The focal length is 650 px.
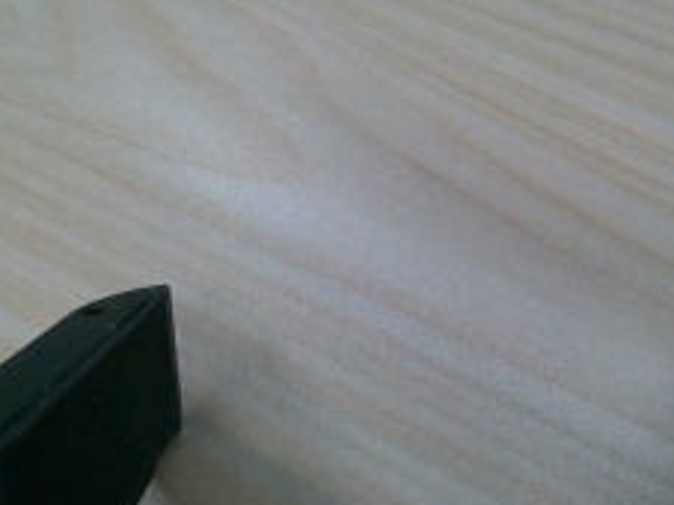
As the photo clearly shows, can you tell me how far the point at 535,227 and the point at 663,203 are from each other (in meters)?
0.024

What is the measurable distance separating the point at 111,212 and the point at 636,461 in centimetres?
9.7

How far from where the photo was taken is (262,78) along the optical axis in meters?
0.133

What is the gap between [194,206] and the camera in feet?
0.394

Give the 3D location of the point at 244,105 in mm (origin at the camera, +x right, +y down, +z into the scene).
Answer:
(-18, -29, 130)

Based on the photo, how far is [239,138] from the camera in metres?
0.126

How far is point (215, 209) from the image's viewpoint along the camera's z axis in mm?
119

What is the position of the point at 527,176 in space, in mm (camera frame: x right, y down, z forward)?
(35, -14, 116)

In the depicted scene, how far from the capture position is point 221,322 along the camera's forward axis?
10.8 centimetres

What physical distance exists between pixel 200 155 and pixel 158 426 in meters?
0.058

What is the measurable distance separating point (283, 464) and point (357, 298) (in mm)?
29

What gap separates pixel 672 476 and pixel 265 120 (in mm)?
94

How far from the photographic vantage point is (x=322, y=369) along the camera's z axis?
10.3cm

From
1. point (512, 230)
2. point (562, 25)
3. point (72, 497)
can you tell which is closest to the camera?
point (72, 497)

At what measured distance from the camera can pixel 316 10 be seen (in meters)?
0.141

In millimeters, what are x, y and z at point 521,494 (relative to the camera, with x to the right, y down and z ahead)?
(27, 35, 90)

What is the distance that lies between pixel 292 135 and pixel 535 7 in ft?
0.199

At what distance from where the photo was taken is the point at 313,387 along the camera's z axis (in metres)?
0.101

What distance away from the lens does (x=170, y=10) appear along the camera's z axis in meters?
0.145

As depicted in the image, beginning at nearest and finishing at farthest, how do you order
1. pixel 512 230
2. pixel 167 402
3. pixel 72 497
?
pixel 72 497 < pixel 167 402 < pixel 512 230

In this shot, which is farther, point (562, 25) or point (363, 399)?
point (562, 25)

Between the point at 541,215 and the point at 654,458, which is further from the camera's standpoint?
the point at 541,215

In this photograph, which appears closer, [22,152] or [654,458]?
[654,458]
